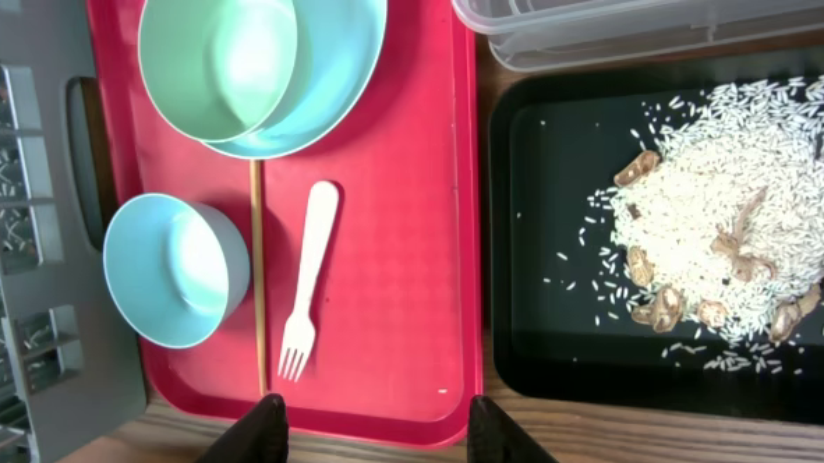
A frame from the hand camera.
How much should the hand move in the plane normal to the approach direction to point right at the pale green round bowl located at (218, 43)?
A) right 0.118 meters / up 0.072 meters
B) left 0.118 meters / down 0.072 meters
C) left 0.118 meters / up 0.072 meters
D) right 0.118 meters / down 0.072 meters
C)
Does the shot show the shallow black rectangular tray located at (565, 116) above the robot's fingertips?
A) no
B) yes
B)
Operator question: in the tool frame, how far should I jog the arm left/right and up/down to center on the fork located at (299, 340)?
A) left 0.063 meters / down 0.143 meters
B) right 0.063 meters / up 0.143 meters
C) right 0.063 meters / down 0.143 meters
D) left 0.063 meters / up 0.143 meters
A)
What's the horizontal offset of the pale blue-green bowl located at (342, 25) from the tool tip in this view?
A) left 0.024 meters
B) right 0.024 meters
A)
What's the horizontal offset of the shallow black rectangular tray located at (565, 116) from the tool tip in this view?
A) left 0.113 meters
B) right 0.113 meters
B)
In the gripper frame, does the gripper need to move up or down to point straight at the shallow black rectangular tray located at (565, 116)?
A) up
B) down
A)
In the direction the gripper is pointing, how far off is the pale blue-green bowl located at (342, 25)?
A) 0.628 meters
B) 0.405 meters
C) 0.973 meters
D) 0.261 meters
D)
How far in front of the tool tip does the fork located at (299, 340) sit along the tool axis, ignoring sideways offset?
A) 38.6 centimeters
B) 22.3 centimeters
B)
